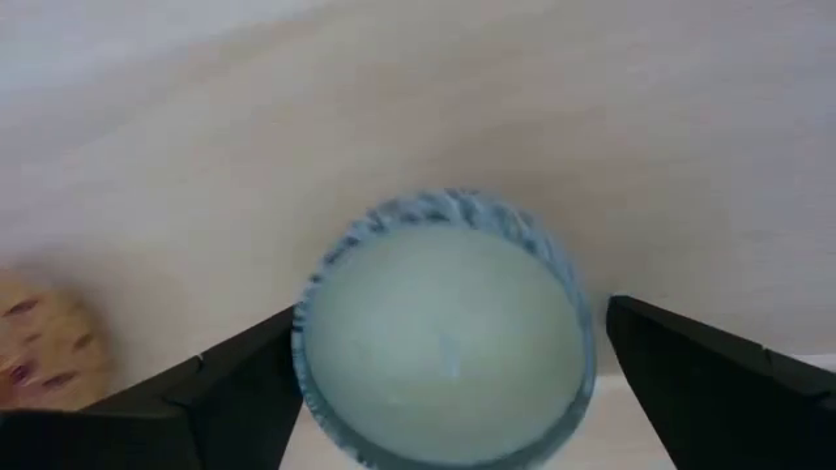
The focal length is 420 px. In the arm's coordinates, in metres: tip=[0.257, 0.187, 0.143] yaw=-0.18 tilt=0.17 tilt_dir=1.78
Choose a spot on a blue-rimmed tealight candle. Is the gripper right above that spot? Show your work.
Blue-rimmed tealight candle: pixel (443, 338)
Spot straight below the gripper: (460, 313)
Offset right in the image ≈ -0.004 m
Offset up in the image ≈ 0.005 m, after correcting for the viewing angle (in raw pixels, the point is below the landing spot)
Image right, in the arm's axes = (cos(yaw), sin(yaw)) = (cos(-0.18), sin(-0.18)) = (0.984, -0.179)
Image up, in the arm's axes = (-sin(yaw), cos(yaw)) = (0.179, 0.984)
Move = offset right * image right + offset up * image up = -0.004 * (0.984, -0.179) + 0.005 * (0.179, 0.984) = (-0.003, 0.006) m
New position = tip + move = (0.257, 0.187) + (-0.003, 0.006) = (0.254, 0.193) m
Length of the move = sqrt((-0.003)^2 + 0.006^2) = 0.007 m
Lined up (within 0.02 m)? 0.007 < 0.02, so yes
